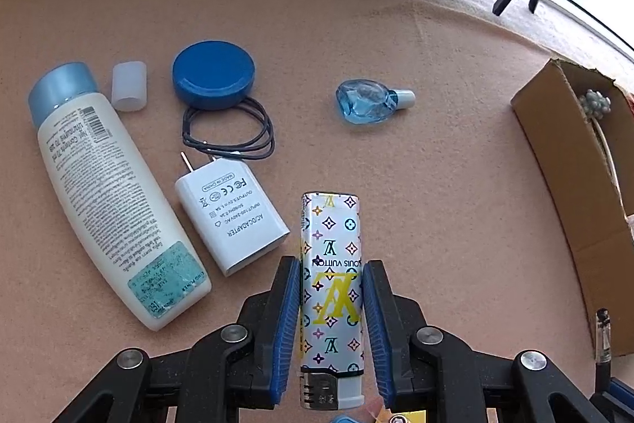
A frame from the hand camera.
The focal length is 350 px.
Can you estimate how wide the charger actually is? In cm, please. Just the number.
=> 3.4
depth of the bottle at (115, 205)
In cm, please. Just the number.
=> 12.4
Determine whether the cardboard box or the charger is closer to the camera.
=> charger
Report the depth value at the blue cap at (211, 72). In cm, please. Just the number.
=> 18.3
